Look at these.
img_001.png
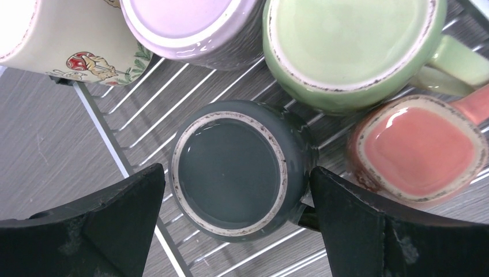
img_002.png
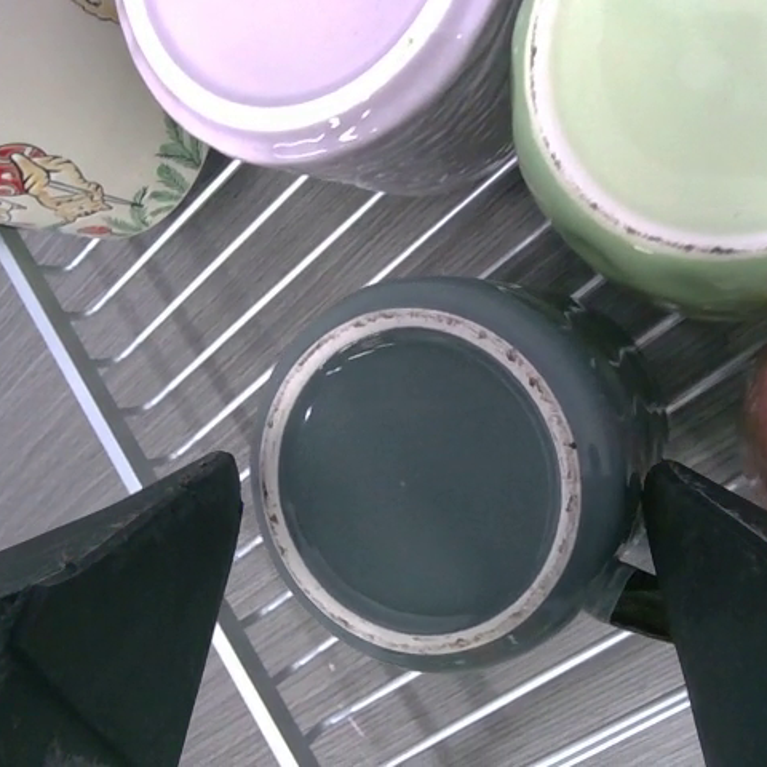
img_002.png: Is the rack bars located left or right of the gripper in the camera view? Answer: left
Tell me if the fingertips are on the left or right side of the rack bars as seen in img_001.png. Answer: right
